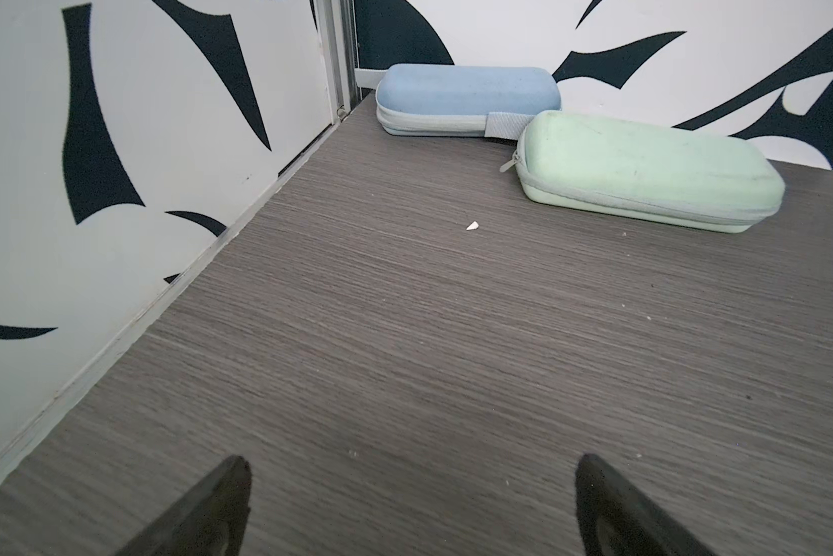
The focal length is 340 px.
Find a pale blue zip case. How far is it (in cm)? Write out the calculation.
Position in the image: (467, 97)
Endpoints: (375, 99), (560, 105)
Size in the image = √((560 - 375)² + (105 - 99)²) = 185 px
Actual size ≈ 17.3 cm
Distance = focal length · actual size / size in the image = 340 · 17.3 / 185 = 31.8 cm
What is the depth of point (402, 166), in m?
0.304
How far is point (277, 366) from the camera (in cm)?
18.1
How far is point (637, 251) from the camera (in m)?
0.240
